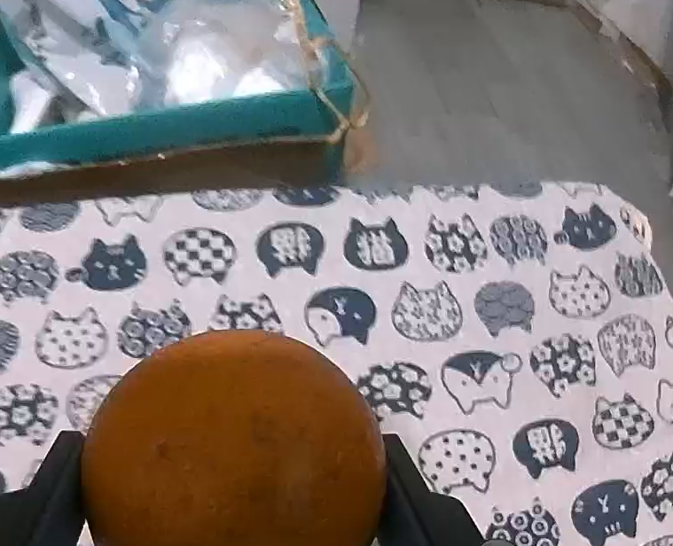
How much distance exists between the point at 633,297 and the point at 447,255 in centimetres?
12.6

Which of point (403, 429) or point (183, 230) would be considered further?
point (183, 230)

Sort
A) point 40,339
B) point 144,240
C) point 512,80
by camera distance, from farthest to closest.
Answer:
point 512,80 → point 144,240 → point 40,339

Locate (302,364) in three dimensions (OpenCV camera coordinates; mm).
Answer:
(-6, 16, 97)

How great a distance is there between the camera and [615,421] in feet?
0.893

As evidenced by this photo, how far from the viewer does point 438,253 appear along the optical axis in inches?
12.91

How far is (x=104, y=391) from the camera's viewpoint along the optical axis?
0.874ft

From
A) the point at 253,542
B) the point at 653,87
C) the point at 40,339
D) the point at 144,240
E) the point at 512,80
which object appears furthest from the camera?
the point at 653,87

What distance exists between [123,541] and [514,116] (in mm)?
1173

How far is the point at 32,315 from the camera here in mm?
279

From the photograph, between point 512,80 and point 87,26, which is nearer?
point 87,26

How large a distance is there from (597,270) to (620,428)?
4.08 inches

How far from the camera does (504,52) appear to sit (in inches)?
50.33

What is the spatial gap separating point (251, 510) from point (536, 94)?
128.5 centimetres

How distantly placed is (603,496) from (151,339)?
0.264 m

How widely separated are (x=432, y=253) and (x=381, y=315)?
0.169ft

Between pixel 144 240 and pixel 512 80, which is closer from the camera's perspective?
pixel 144 240

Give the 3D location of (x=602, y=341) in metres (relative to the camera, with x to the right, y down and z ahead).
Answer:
(0.163, 0.038, 0.302)

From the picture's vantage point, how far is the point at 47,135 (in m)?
0.401

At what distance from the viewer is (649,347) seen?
29.4cm

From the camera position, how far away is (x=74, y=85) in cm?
44.3

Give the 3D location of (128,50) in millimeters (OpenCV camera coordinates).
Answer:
(-183, -211, 451)

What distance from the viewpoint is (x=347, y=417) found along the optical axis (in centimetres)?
9.3
